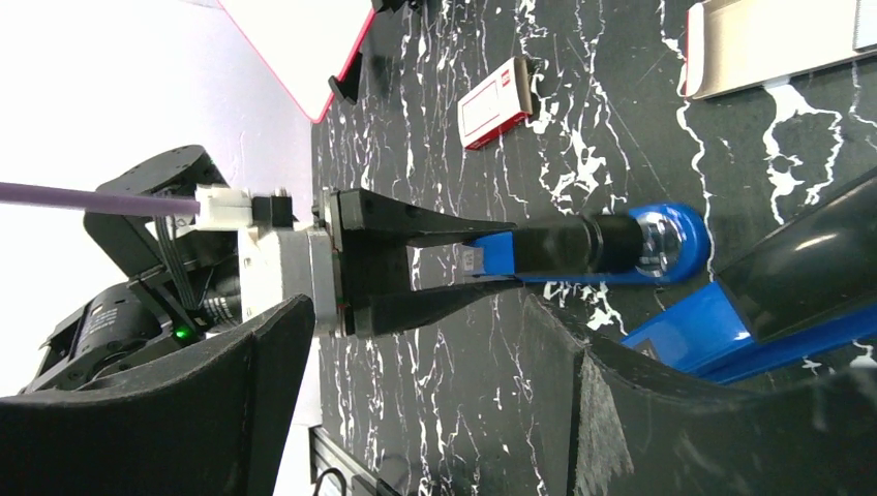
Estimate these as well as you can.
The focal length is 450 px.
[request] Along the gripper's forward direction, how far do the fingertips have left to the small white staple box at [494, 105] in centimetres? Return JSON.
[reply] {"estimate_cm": 19.4}
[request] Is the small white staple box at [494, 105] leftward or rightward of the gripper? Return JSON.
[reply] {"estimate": "right"}
